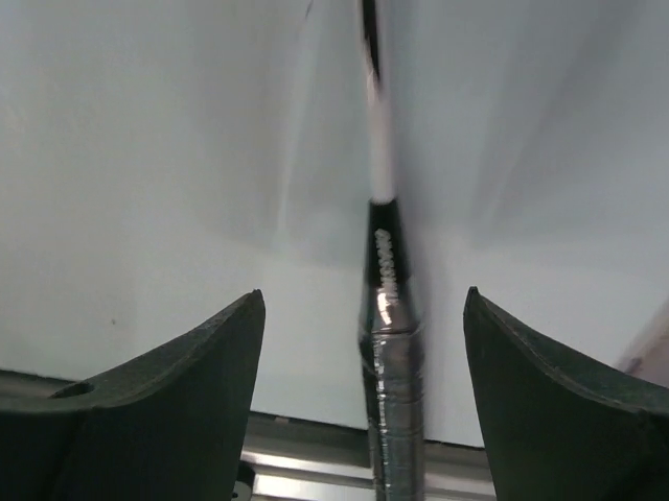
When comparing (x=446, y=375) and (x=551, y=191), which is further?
(x=446, y=375)

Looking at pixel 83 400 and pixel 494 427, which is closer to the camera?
pixel 83 400

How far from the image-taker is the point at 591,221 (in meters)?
0.158

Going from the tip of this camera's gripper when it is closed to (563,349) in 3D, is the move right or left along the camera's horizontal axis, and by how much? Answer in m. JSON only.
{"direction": "right", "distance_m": 0.040}

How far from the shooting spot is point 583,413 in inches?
2.55

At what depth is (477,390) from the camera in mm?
127

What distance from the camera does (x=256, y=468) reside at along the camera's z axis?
242 millimetres

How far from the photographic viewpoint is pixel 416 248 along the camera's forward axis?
167 millimetres

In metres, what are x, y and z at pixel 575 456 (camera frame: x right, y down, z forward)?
(0.038, 0.032, 0.067)

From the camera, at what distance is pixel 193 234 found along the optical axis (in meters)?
0.167

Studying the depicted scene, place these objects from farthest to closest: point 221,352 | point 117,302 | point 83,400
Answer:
point 117,302, point 221,352, point 83,400

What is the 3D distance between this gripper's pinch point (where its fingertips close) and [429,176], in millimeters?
48

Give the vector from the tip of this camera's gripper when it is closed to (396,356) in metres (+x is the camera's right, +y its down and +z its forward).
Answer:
(0.014, 0.023, 0.021)

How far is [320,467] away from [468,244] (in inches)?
6.02

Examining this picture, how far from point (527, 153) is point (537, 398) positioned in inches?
3.57

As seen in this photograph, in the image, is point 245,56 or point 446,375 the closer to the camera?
point 245,56

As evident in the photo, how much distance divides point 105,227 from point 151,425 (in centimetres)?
11.4

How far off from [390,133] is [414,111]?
1.0 cm

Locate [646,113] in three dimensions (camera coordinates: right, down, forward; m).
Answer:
(0.100, -0.044, 0.136)

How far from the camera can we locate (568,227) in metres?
0.160

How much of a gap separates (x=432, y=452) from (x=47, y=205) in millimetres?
212

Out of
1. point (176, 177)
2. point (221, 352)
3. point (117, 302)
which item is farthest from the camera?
point (117, 302)

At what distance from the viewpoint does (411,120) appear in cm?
14.1

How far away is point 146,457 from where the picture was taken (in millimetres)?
71

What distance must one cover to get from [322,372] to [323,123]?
11.4 cm

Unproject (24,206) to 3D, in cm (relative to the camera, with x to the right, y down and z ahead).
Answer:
(-10.7, -1.5, 16.3)

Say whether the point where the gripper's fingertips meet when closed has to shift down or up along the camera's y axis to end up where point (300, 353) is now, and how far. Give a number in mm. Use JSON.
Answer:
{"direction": "down", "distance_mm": 28}
